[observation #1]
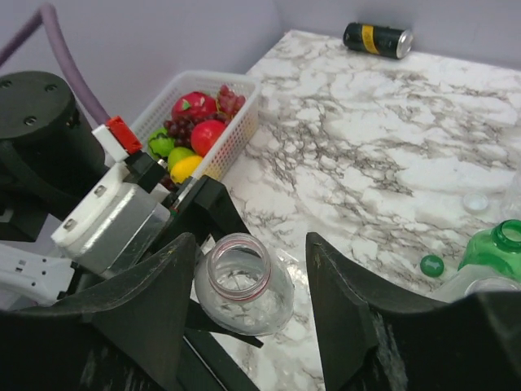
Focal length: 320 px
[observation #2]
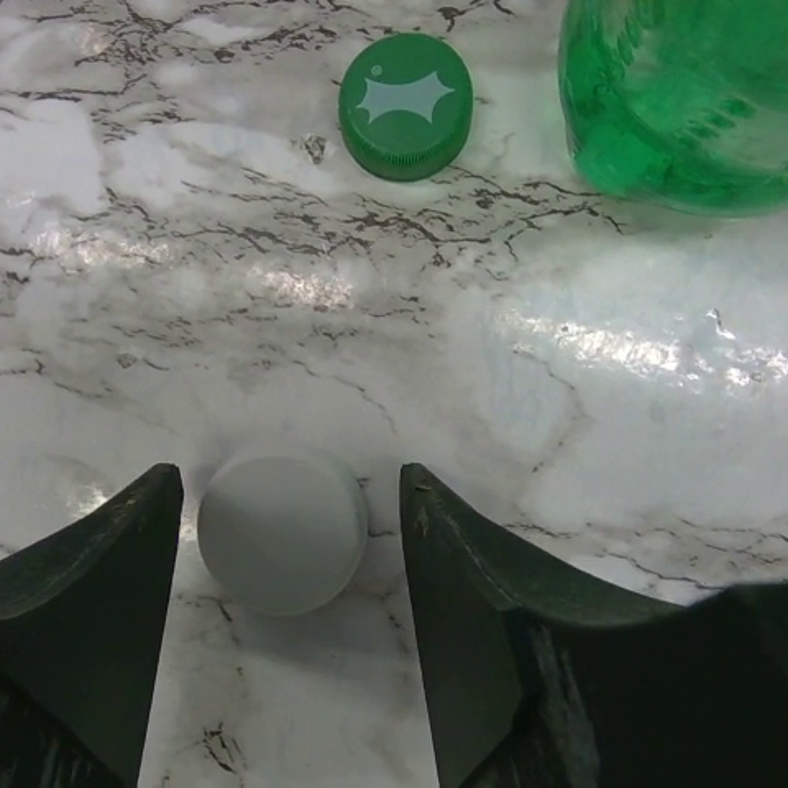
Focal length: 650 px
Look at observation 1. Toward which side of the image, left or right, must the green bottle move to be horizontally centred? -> Left
